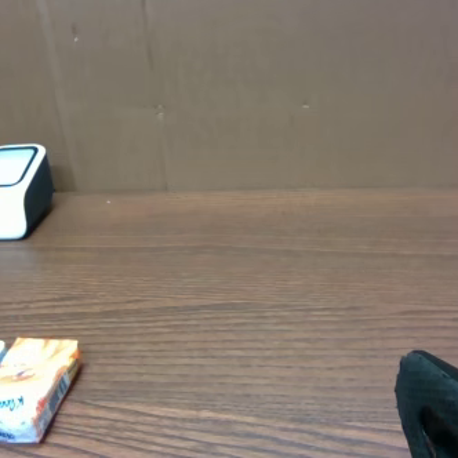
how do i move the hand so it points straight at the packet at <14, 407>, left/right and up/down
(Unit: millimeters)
Left: 111 millimeters, down: 167 millimeters
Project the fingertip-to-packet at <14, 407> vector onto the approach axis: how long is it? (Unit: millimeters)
About 137 millimeters
